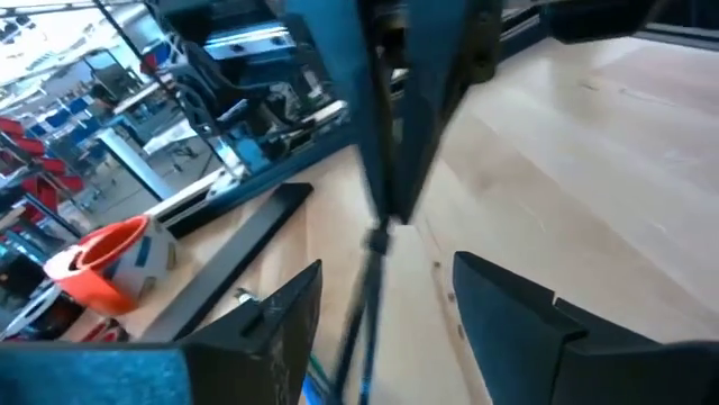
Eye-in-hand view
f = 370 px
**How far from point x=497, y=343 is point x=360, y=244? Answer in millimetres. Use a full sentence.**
The direct distance between point x=360, y=244 and point x=497, y=343 works out to 193 millimeters.

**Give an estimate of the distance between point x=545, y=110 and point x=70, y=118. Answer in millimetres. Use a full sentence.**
The direct distance between point x=545, y=110 and point x=70, y=118 works out to 3931 millimeters.

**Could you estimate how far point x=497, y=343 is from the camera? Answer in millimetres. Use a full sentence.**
From the lens, point x=497, y=343 is about 80 millimeters away.

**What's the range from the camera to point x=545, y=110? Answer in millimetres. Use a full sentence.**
Seen from the camera, point x=545, y=110 lies at a depth of 286 millimeters.

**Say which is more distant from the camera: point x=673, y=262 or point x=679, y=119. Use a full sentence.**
Between point x=673, y=262 and point x=679, y=119, the object deeper in the scene is point x=679, y=119.

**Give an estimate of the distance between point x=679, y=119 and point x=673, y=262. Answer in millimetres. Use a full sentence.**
A straight line from point x=679, y=119 to point x=673, y=262 would be 110 millimeters long.

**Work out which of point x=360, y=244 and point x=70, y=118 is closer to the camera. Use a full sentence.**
Comparing point x=360, y=244 with point x=70, y=118, the nearer to the camera is point x=360, y=244.

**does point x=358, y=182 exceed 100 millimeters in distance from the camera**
yes

